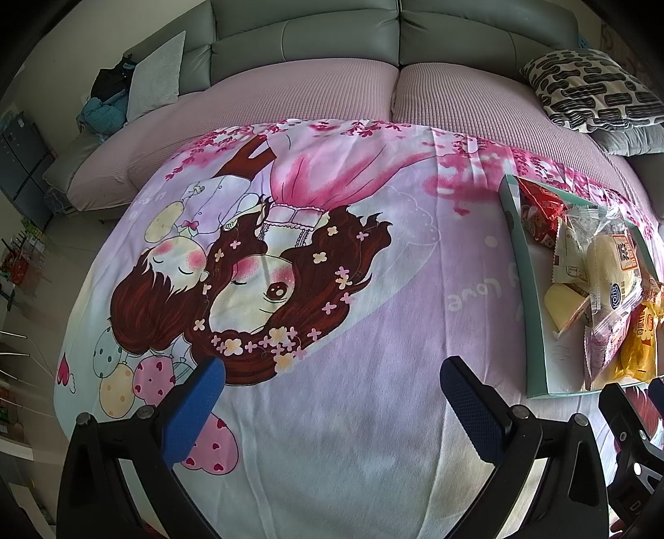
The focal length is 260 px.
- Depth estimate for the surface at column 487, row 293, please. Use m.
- 0.188m
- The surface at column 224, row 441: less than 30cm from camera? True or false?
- true
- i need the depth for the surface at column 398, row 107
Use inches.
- 16.2in
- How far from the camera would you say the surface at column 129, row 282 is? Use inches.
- 9.5in
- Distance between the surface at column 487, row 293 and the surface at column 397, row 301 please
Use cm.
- 8.2cm
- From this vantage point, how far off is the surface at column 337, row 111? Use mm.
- 394mm
